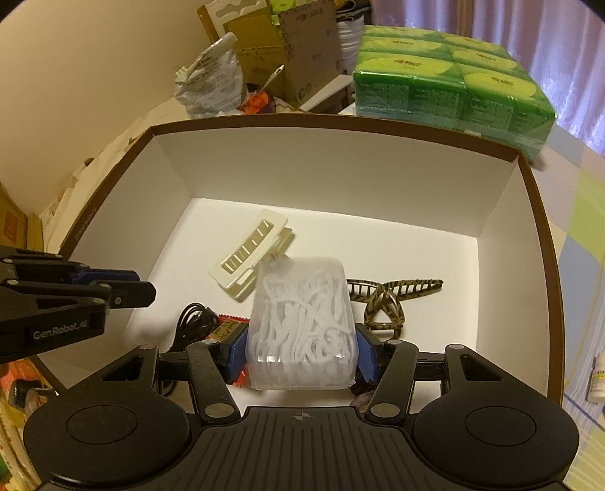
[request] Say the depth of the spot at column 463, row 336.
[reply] 0.202m
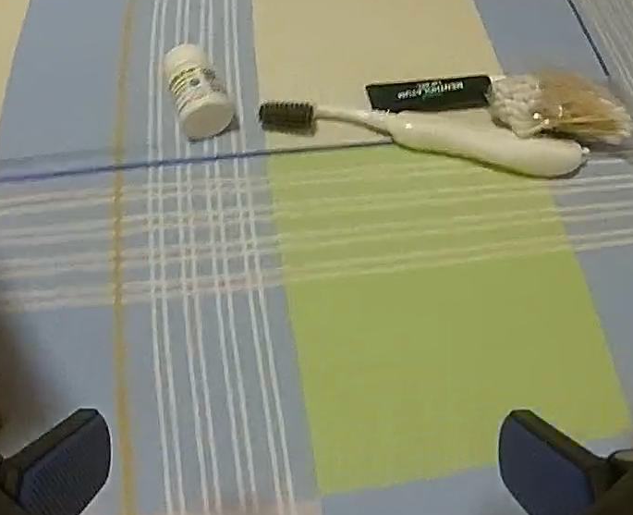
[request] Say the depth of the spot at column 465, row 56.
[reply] 0.394m
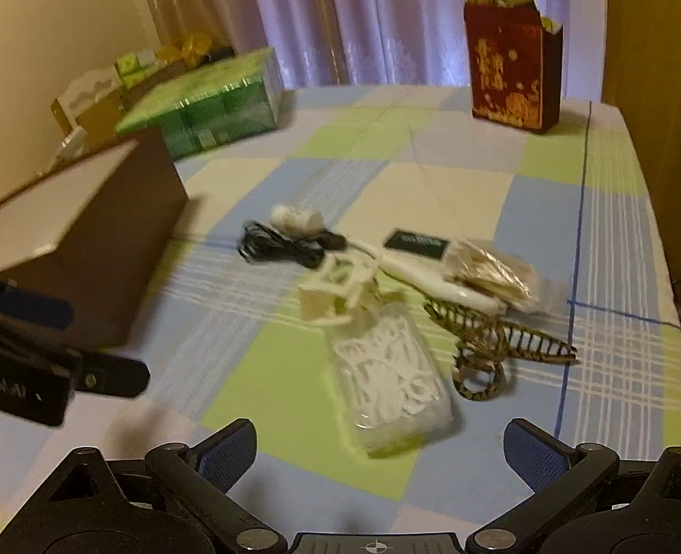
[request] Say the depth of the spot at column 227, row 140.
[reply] 0.604m
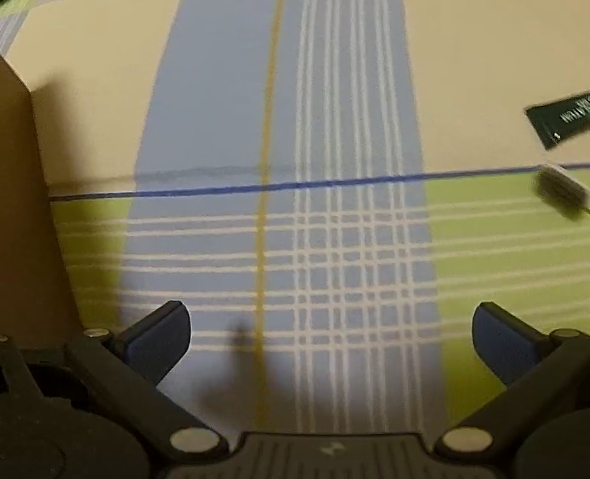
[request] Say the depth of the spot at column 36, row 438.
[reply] 0.058m
